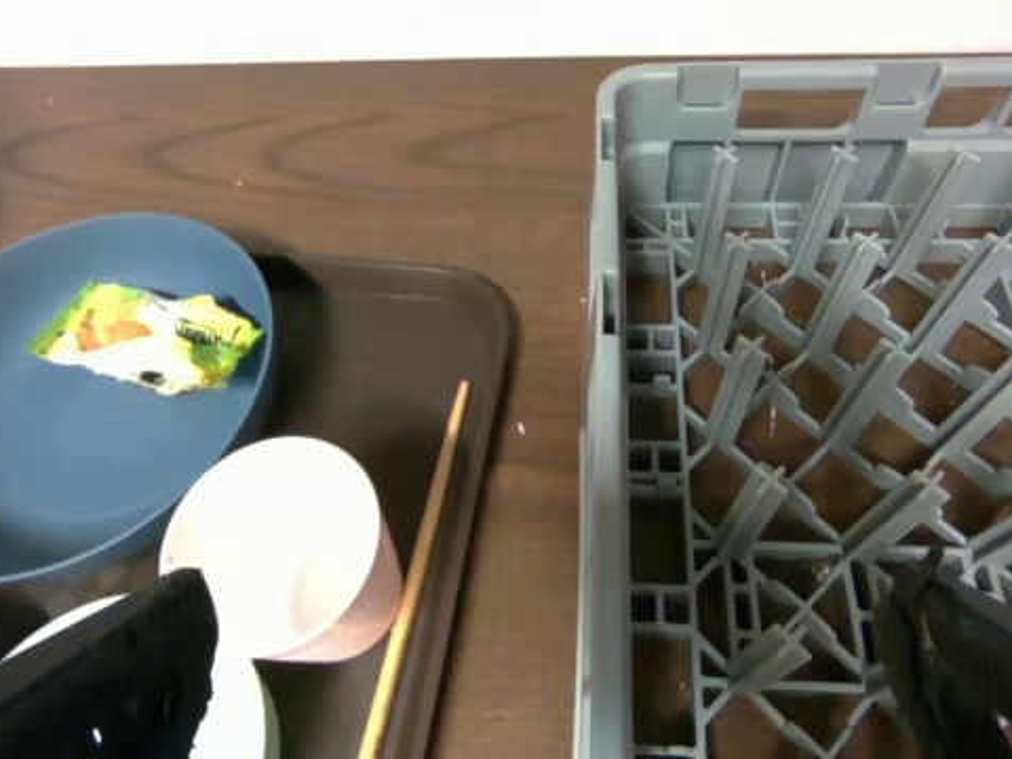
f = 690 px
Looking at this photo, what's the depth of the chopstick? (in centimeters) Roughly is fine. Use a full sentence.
From where the picture was taken, the chopstick is about 31 centimetres away.
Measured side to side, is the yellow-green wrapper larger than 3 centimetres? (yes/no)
yes
